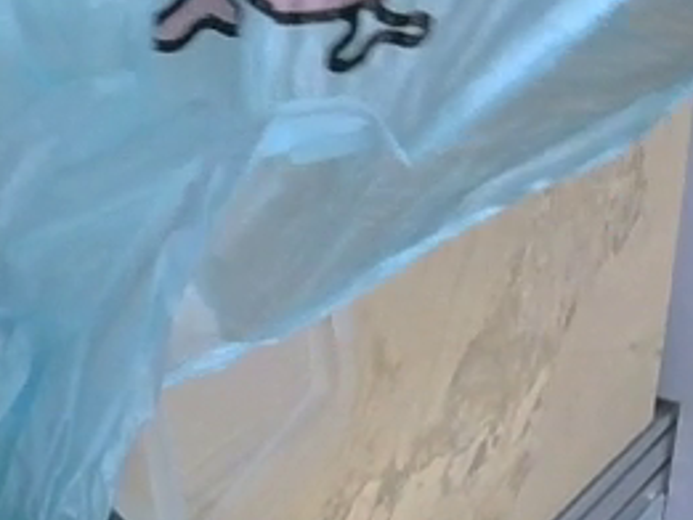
Depth reading at the surface at (165,457)? A rough figure will do. Reply in plain English.
16 in or so.
How much distance lies between the surface at (455,319) and the surface at (391,306), point to point? A rough figure will do. Reply in plain English.
Close to 3 in.
At what distance from the camera does the surface at (370,457) appear? A rough figure will do. Reply in plain English.
The surface at (370,457) sits about 22 in away.
camera-to-surface at (673,232) minus camera-to-surface at (455,319)? A rough figure will do. Reply in plain English.
10 in.
I'm wondering how far the surface at (673,232) is from the surface at (370,457). A rough figure will do. Reply in plain English.
Best guess: 15 in.
